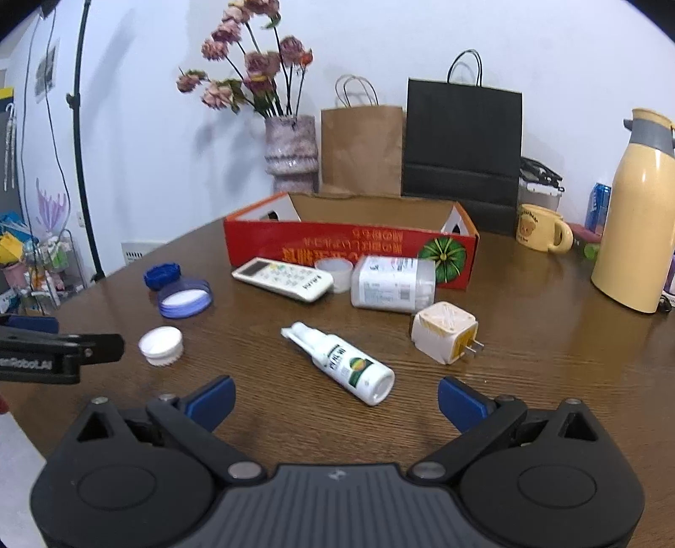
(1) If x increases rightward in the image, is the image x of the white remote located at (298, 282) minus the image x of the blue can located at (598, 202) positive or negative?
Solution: Negative
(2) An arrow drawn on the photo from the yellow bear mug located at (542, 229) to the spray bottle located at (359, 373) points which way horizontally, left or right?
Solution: Left
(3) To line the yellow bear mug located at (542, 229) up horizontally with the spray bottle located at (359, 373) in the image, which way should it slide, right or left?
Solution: Left
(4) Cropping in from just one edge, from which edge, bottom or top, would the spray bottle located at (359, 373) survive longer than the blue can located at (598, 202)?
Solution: Top
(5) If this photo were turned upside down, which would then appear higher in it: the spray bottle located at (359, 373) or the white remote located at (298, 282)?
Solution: The spray bottle
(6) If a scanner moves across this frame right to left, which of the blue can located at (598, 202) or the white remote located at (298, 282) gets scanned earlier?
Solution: The blue can
